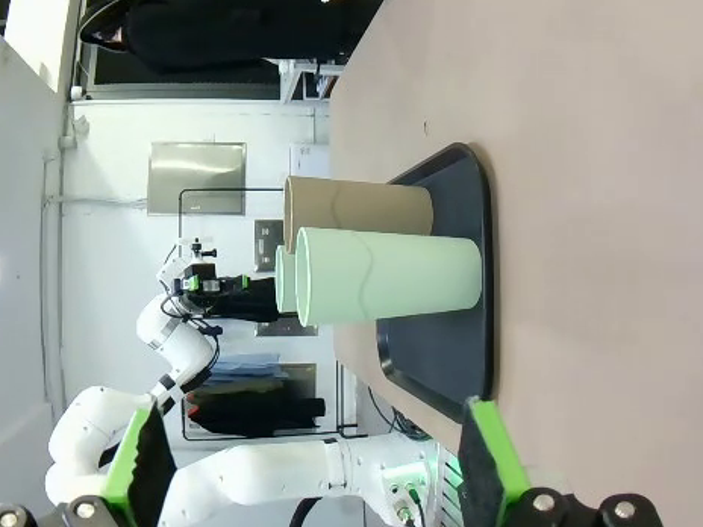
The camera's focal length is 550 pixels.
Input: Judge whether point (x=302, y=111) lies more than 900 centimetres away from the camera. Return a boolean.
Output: false
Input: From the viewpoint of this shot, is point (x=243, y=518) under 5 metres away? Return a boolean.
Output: true
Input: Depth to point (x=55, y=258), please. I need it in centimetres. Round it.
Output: 396 centimetres from the camera.
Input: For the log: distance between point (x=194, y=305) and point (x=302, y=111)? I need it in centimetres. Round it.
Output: My estimate is 383 centimetres.
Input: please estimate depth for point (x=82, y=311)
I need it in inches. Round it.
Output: About 161 inches.
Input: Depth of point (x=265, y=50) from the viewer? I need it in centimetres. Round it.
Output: That's 236 centimetres.
